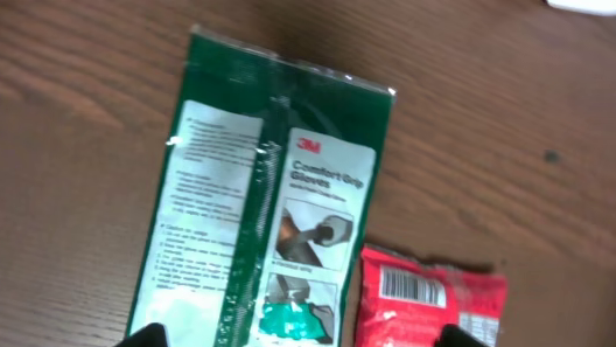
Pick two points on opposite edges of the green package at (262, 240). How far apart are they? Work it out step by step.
Real size ≈ 13.2 cm
Opposite edges: (153, 218), (354, 259)
Apparent size = √((354 - 153)² + (259 - 218)²) = 205 px
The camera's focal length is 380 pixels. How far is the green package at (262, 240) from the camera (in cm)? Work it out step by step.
Depth = focal length · real size / apparent size = 380 · 13.2 / 205 = 24.5 cm
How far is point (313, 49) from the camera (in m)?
0.268
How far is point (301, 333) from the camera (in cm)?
23.8
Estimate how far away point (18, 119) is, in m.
0.225
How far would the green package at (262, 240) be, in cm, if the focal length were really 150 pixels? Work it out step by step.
Depth = focal length · real size / apparent size = 150 · 13.2 / 205 = 9.7 cm
